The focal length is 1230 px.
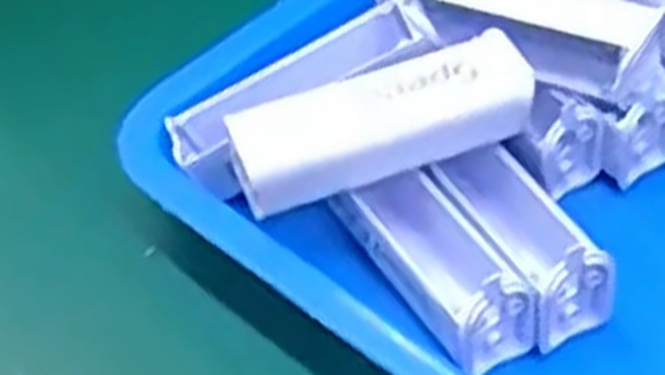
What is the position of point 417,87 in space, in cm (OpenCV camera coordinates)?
(2.9, -3.4, 41.2)

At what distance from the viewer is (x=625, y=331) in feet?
1.515

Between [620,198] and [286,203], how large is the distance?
0.130 metres

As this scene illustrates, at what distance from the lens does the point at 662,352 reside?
463 mm

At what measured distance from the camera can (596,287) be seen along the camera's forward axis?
392mm

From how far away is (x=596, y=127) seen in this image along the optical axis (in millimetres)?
429

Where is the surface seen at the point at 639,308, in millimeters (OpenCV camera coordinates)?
(116, 46, 462)

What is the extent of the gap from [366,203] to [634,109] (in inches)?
3.91

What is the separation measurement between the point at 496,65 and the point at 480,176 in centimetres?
3.8

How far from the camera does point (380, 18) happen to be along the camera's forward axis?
447 mm

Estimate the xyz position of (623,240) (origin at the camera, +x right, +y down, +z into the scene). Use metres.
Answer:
(0.109, 0.020, 0.457)

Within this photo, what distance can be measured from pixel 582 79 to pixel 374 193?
89mm

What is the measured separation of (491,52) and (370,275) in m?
0.087

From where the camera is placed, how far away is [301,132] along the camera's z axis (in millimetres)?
409

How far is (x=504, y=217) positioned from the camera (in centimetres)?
42.6

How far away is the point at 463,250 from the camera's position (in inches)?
16.81

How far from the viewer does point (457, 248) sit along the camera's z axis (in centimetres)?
42.7

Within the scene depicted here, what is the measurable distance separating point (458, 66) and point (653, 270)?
0.377ft
